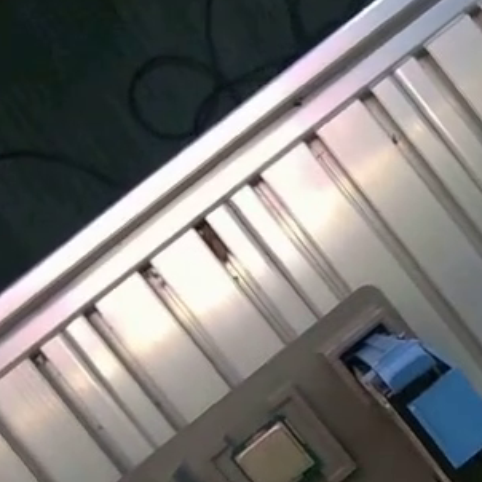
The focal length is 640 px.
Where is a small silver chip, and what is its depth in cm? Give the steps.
Position in the image: (273, 458)
Endpoints: (251, 480), (298, 440)
Size in the image = sqrt((298 - 251)^2 + (480 - 440)^2) = 62 px
Actual size ≈ 3.4 cm
Depth = focal length * actual size / size in the image = 640 * 3.4 / 62 = 35.1 cm
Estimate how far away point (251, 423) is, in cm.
35.2
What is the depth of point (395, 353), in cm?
21.1
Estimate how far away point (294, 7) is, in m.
1.19
